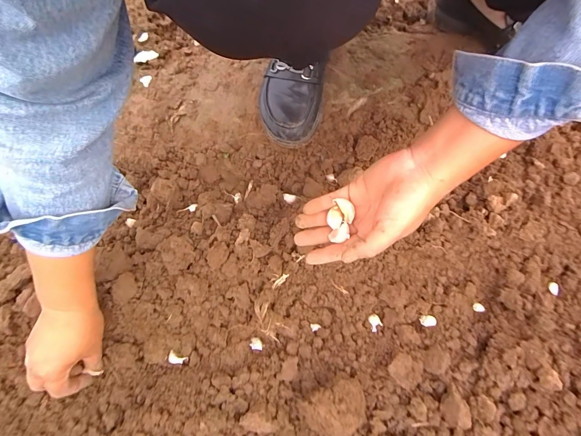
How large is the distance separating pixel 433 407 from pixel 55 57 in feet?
1.611

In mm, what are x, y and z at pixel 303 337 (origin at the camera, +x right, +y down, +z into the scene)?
(17, 163, 445)

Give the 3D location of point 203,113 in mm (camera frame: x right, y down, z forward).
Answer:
(-143, -173, 535)

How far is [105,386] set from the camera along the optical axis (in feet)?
1.405

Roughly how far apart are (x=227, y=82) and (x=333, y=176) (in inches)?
9.49

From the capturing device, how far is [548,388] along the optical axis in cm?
37.7

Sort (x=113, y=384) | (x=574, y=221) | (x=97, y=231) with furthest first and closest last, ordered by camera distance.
1. (x=574, y=221)
2. (x=113, y=384)
3. (x=97, y=231)

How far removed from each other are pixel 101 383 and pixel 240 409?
0.644ft

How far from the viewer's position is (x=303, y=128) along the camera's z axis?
0.484 meters

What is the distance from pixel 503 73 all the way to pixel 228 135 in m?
0.387

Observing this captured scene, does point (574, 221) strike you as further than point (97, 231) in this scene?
Yes

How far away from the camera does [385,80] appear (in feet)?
1.779

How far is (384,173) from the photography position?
32.1cm

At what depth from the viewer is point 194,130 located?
1.736 feet

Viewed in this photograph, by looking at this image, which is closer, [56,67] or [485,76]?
[56,67]

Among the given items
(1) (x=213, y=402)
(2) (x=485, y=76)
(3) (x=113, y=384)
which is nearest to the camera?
(2) (x=485, y=76)

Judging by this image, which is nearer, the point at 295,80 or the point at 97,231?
the point at 97,231

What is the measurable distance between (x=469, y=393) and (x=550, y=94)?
0.350 metres

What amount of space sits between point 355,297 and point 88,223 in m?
0.333

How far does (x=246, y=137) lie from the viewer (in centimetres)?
51.9

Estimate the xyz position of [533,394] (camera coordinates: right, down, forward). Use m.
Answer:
(0.294, 0.213, 0.388)

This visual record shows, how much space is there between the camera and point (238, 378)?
403mm

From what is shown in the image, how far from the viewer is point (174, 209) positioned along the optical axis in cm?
51.6
